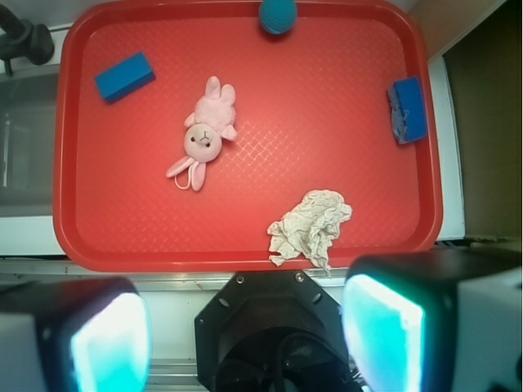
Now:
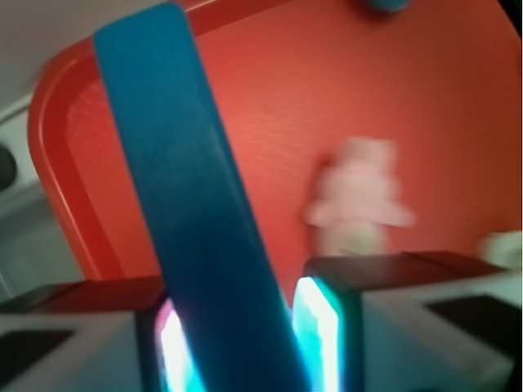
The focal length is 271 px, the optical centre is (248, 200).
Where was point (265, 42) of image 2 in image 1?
[201, 33]
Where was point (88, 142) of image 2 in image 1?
[94, 51]
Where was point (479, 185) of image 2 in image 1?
[306, 153]
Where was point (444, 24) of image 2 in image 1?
[311, 52]
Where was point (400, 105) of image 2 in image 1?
[265, 88]
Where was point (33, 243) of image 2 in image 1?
[39, 94]
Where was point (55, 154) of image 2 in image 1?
[74, 49]
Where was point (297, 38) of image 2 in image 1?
[219, 36]
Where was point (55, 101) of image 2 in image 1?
[87, 25]
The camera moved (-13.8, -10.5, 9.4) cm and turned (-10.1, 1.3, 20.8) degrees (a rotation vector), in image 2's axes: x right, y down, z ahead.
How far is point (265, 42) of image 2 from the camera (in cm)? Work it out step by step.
Match in image 1: (201, 33)
Lens distortion: too large to triangulate
Depth ≈ 15.8 cm
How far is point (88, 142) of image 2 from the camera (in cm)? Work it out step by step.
Match in image 1: (94, 51)
Lens distortion: too large to triangulate
Depth ≈ 16.1 cm
